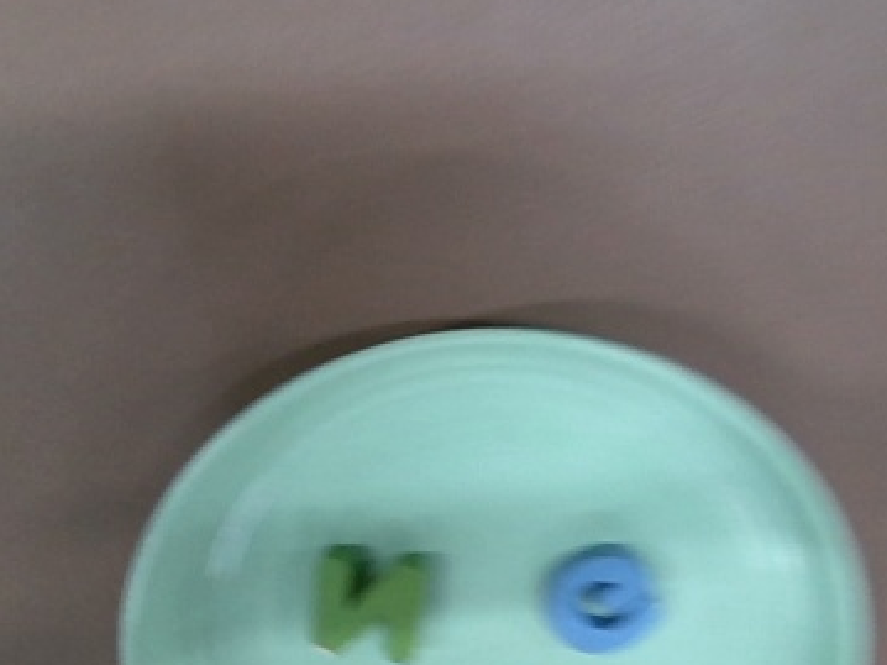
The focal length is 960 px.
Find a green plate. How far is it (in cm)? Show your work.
Position in the image: (490, 451)
Edges: (122, 642), (868, 642)
Span in pixels = 868 - 122 = 746 px
Real span ≈ 19.6 cm
Depth = focal length * real span / span in pixels = 960 * 19.6 / 746 = 25.2 cm
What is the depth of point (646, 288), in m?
0.242
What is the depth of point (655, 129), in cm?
22.8
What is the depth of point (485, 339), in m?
0.222
